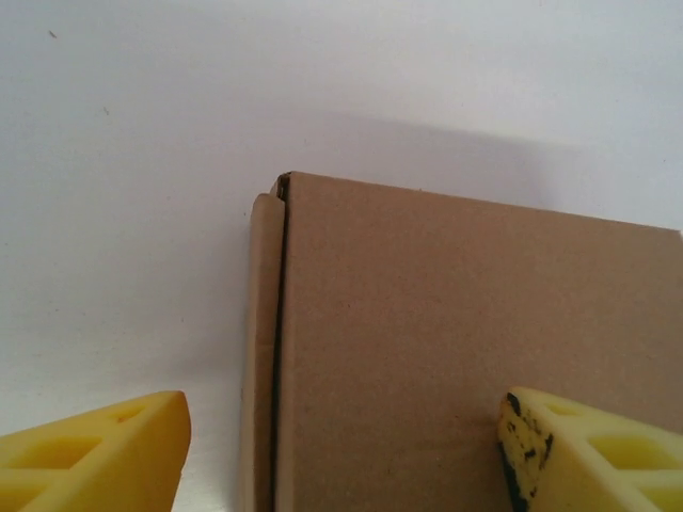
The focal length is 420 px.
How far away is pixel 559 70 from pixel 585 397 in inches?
6.23

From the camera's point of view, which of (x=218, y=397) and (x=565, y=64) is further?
(x=565, y=64)

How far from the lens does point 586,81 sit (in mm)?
205

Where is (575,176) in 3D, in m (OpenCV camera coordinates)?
(0.115, -0.038, 0.201)

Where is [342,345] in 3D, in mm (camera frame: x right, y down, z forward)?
(1, 20, 95)

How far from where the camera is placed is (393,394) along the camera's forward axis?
0.309 ft

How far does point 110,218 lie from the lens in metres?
0.123

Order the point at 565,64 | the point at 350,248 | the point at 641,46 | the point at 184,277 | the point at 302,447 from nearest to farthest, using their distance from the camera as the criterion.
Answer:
the point at 302,447
the point at 350,248
the point at 184,277
the point at 565,64
the point at 641,46

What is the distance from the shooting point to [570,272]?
0.413 ft

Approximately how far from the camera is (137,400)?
87 mm

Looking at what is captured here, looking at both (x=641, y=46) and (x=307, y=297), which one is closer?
(x=307, y=297)

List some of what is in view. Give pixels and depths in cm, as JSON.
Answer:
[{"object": "paper box", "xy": [459, 341], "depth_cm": 10.4}, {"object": "table", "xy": [128, 128], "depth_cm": 12.6}]

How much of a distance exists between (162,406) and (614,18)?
10.58 inches

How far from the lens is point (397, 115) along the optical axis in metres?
0.163

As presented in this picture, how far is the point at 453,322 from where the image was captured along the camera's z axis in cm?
10.5

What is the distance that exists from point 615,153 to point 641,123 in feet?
0.095

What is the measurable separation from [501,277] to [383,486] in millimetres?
62

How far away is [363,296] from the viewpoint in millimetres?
101
